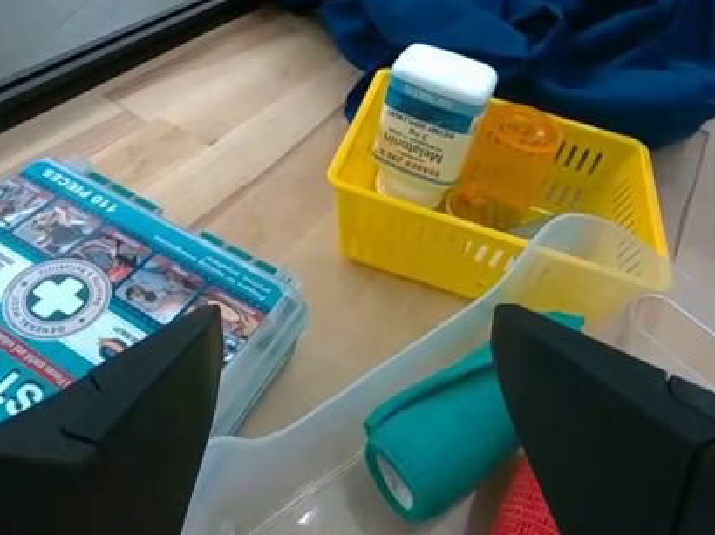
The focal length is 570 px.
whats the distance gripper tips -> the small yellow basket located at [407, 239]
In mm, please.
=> 157 mm
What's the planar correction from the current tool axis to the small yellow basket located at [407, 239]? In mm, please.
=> right: 34 mm; down: 40 mm
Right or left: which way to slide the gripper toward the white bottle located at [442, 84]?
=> right
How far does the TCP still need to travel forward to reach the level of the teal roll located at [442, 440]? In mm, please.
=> 64 mm
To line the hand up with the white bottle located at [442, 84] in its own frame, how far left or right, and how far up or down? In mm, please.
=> right: 51 mm; up: 28 mm
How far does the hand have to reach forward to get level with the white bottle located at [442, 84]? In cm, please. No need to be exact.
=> 17 cm
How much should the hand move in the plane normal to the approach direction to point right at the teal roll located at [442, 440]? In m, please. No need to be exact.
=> right: 0.04 m; down: 0.08 m
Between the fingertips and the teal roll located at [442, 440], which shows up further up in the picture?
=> the fingertips
